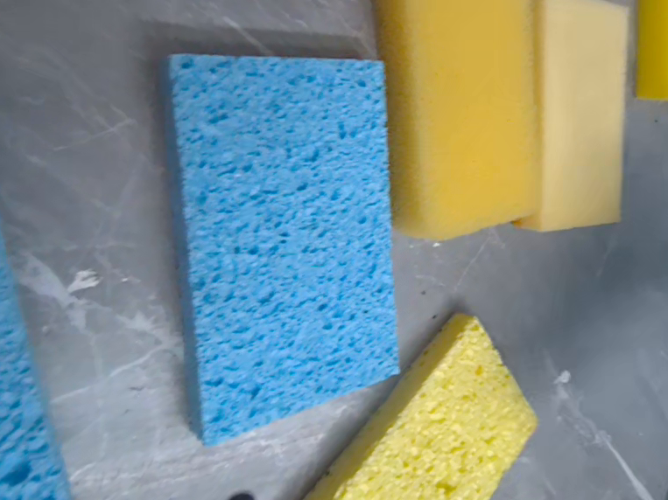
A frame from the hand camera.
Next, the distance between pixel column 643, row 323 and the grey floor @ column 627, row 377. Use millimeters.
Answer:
I'd say 36mm.
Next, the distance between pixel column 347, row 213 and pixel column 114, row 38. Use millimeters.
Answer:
I'd say 91mm.
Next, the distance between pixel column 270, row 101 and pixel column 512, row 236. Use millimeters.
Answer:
I'd say 148mm.
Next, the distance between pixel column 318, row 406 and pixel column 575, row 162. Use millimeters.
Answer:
I'd say 165mm.
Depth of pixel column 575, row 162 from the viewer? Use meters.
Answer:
Maybe 0.284m.
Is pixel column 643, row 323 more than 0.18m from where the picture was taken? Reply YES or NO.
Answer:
YES
